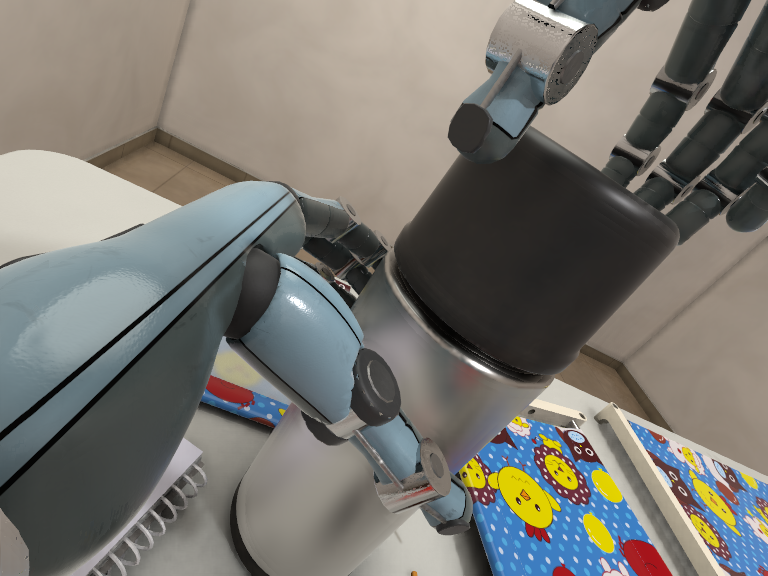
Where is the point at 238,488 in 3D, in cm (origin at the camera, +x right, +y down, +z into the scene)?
(-9.4, 12.9, 26.9)

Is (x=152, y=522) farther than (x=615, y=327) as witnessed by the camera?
No

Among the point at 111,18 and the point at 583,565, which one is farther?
the point at 111,18

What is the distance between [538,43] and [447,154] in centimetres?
228.9

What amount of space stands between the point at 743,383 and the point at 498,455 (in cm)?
274.7

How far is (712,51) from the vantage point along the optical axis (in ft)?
0.53

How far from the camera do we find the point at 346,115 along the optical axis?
2146 mm

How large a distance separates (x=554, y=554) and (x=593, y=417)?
0.34m

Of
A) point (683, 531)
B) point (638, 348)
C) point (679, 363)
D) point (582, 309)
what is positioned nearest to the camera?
point (582, 309)

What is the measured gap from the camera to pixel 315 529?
0.21m

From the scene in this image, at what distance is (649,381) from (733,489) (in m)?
2.58

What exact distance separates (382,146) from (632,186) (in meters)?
1.44

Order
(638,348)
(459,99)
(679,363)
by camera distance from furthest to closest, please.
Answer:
1. (638,348)
2. (679,363)
3. (459,99)

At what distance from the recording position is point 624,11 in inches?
3.87

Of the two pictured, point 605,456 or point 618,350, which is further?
point 618,350

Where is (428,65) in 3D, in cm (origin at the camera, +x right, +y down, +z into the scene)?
(21.6, -108.2, 203.2)

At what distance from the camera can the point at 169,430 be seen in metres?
0.07

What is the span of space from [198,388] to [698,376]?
127.29 inches

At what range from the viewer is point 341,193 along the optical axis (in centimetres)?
236.6

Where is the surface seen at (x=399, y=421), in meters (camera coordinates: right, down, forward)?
(0.005, 0.042, 0.130)

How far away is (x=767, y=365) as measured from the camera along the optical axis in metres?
2.28

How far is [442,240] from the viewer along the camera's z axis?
15.4 cm

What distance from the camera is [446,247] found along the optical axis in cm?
15.2
